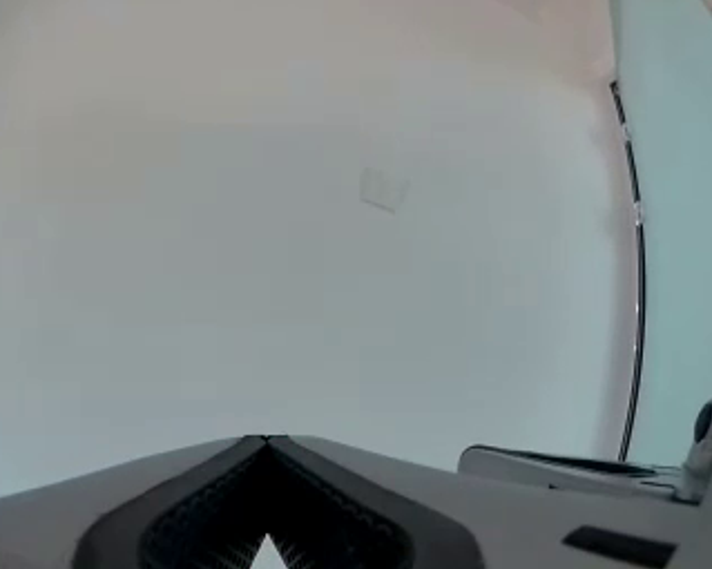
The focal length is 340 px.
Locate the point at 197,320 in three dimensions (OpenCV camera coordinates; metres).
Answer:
(-0.291, 0.070, 0.577)

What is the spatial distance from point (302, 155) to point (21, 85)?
72.7 centimetres

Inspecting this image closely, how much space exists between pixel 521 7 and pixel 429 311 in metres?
1.392

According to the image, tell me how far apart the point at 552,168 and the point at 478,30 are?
527mm

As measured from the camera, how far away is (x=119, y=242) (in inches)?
21.07

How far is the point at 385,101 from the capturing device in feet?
2.634

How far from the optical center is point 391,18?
871 mm

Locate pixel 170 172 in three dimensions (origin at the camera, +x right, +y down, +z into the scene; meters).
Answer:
(-0.366, -0.231, 0.589)

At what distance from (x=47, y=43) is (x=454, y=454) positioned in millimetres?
1427

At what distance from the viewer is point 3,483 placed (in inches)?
14.89

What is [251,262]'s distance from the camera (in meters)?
0.629

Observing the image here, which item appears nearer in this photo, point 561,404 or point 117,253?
point 117,253

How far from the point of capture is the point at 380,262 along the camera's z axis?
73.2 cm

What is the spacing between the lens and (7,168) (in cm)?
44.9

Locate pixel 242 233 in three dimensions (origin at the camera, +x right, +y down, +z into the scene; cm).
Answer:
(-22.0, -10.2, 62.9)

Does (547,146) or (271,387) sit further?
(547,146)

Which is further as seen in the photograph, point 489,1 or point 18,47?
point 489,1

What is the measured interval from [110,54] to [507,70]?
3.906ft

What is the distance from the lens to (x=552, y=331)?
0.911 metres

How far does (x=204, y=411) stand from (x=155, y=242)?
1.124ft

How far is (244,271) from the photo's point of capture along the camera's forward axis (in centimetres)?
62.2
